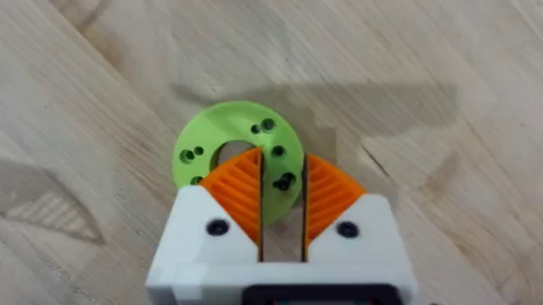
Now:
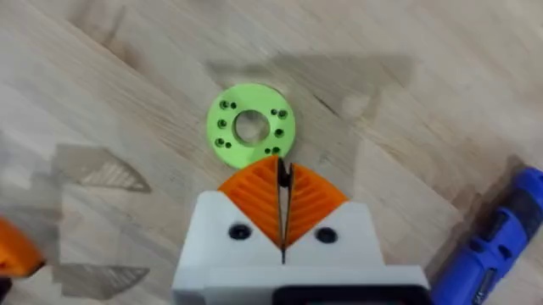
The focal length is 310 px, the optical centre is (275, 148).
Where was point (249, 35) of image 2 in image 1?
[285, 47]
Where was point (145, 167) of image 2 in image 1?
[102, 207]
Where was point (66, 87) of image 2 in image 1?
[13, 77]
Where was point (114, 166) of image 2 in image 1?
[58, 199]
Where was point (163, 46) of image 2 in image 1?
[160, 42]
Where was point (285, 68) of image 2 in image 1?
[327, 101]
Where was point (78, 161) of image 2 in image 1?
[9, 183]
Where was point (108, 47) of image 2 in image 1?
[84, 32]
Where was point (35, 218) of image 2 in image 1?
out of view
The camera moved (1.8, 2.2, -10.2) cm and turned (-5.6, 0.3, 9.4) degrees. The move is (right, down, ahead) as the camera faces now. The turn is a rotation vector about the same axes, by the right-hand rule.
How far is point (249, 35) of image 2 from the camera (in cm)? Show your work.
In image 1: (285, 47)
Lens distortion: small
With the camera's turn undone = (285, 47) rotated by (5.6, -0.3, -9.4) degrees = (264, 12)
Parallax in y = 12 - 35 = -23 px
Pixels from centre = 12 - 148 = -136 px
Depth = (focal length × move down - pixels from centre × move ahead) / parallax = (310 × 2.2 - (-136) × (-10.2)) / (-23) = (682 - 1387.2) / (-23) = -705.2 / (-23) = 30.7 cm
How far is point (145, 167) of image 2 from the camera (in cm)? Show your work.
In image 1: (102, 207)
Lens distortion: small
With the camera's turn undone = (102, 207) rotated by (5.6, -0.3, -9.4) degrees = (112, 203)
Parallax in y = 203 - 167 = 36 px
Pixels from centre = 203 - 148 = 55 px
Depth = (focal length × move down - pixels from centre × move ahead) / parallax = (310 × 2.2 - 55 × (-10.2)) / 36 = (682 - (-561)) / 36 = 1243 / 36 = 34.5 cm
